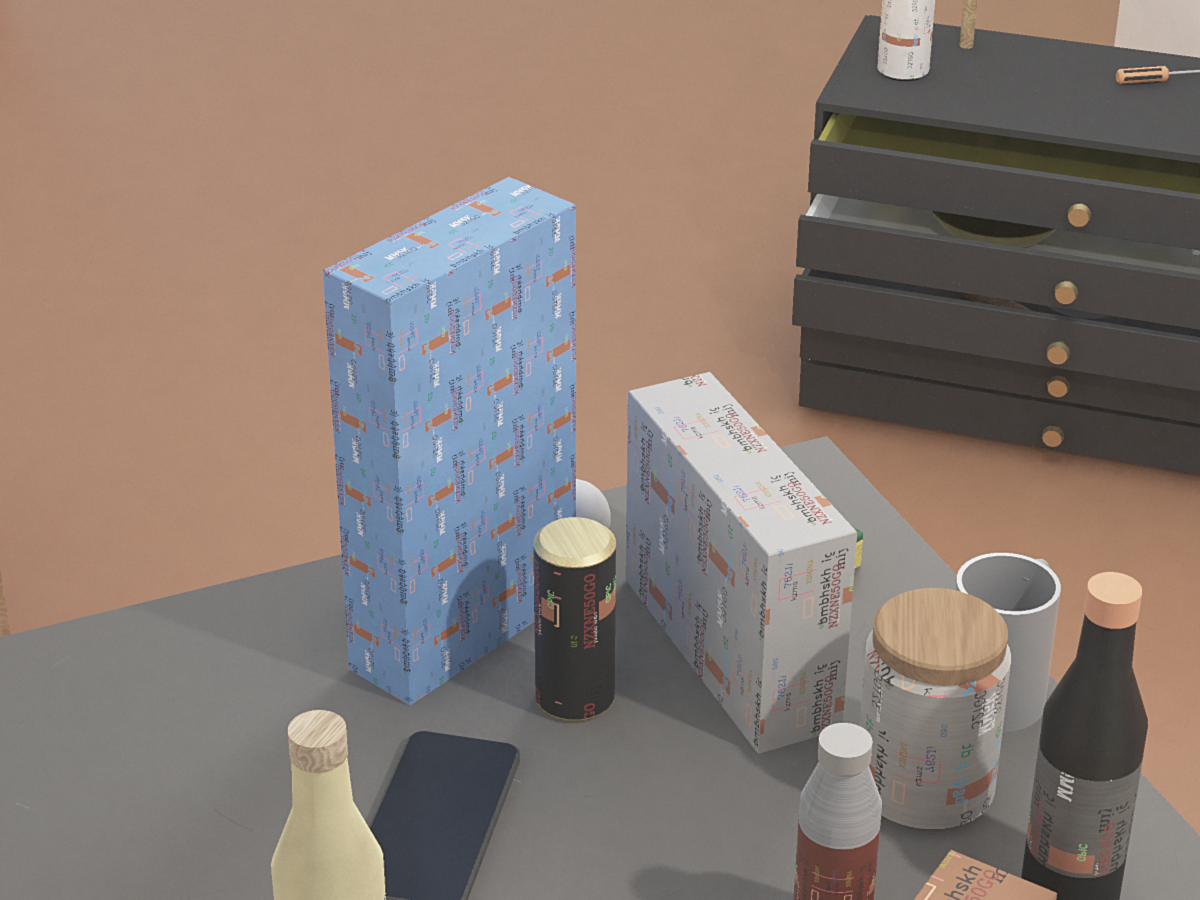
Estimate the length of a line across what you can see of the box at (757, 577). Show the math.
Physical span: about 24.4 cm
Edges: (628, 408), (844, 691)
Apparent span = sqrt((844 - 628)^2 + (691 - 408)^2) = 356 px
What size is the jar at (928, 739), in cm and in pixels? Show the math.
Physical span: about 15.1 cm
Edges: (919, 828), (945, 589)
Apparent span = sqrt((945 - 919)^2 + (828 - 589)^2) = 240 px
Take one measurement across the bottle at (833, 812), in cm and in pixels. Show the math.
Physical span: about 4.6 cm
Edges: (799, 810), (880, 815)
Apparent span = sqrt((880 - 799)^2 + (815 - 810)^2) = 81 px
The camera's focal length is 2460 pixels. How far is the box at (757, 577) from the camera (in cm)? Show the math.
Depth = focal length * physical span / apparent span = 2460 * 24.4 / 356 = 168.6 cm
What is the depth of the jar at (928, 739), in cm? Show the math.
Depth = focal length * physical span / apparent span = 2460 * 15.1 / 240 = 154.8 cm
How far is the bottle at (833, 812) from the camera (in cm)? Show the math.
Depth = focal length * physical span / apparent span = 2460 * 4.6 / 81 = 139.7 cm
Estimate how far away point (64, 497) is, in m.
3.094
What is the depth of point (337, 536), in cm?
302.6
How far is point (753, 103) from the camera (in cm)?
405.4
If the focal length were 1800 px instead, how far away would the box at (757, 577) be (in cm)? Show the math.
Depth = focal length * physical span / apparent span = 1800 * 24.4 / 356 = 123.4 cm
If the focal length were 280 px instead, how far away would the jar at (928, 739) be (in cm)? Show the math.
Depth = focal length * physical span / apparent span = 280 * 15.1 / 240 = 17.6 cm
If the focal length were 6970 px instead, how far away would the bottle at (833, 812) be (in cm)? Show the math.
Depth = focal length * physical span / apparent span = 6970 * 4.6 / 81 = 395.8 cm
